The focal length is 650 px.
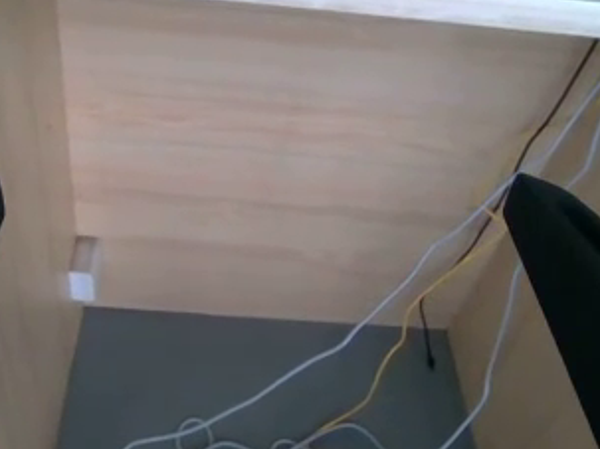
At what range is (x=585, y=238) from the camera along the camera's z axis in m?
0.12

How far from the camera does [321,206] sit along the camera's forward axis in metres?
1.12

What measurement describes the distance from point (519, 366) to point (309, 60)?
2.017 ft

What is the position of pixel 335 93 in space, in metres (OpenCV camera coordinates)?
(0.049, -0.187, 0.962)

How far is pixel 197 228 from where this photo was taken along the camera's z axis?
3.725 feet

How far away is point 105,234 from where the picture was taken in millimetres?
1128

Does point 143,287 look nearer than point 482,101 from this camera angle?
No

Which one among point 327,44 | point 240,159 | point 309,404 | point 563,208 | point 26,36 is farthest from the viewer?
point 309,404

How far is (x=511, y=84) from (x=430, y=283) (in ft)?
1.43

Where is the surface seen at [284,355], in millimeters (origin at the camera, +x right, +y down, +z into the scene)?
(-34, 255, 1292)

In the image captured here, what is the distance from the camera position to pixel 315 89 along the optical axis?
3.135 feet

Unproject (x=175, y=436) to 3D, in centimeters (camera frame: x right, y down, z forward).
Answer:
(-22.1, 37.5, 114.8)

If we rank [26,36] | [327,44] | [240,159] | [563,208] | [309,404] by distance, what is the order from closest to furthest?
[563,208] < [26,36] < [327,44] < [240,159] < [309,404]

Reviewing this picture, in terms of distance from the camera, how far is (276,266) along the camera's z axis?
1223 mm

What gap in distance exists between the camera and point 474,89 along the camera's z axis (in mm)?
979

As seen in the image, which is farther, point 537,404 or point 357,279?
point 357,279

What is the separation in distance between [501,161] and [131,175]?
22.94 inches

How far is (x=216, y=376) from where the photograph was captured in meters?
1.24

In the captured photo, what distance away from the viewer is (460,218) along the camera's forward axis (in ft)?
3.83

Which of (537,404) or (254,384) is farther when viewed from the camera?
(254,384)

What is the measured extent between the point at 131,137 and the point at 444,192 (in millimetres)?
515

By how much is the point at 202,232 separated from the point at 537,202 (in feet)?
3.41

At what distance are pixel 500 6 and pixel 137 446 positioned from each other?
1039 mm
